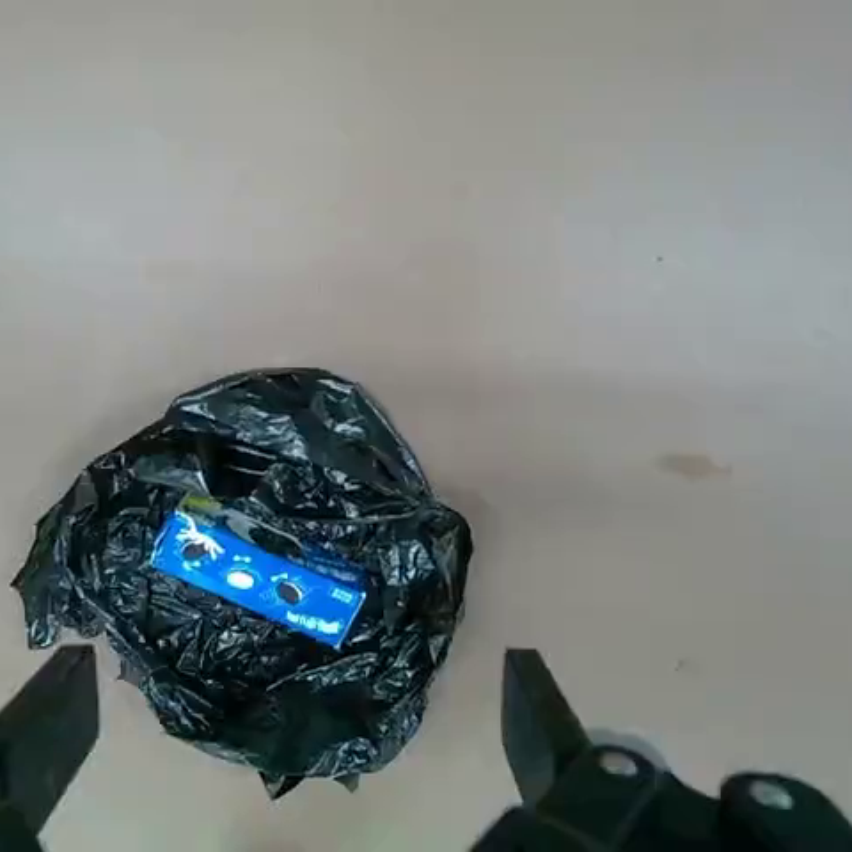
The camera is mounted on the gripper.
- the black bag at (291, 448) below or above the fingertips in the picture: above
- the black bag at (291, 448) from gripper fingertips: 0.362 metres
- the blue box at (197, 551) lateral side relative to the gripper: left
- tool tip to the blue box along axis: 0.398 metres
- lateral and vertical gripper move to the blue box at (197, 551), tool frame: left: 0.115 metres, then down: 0.095 metres
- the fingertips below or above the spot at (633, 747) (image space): above
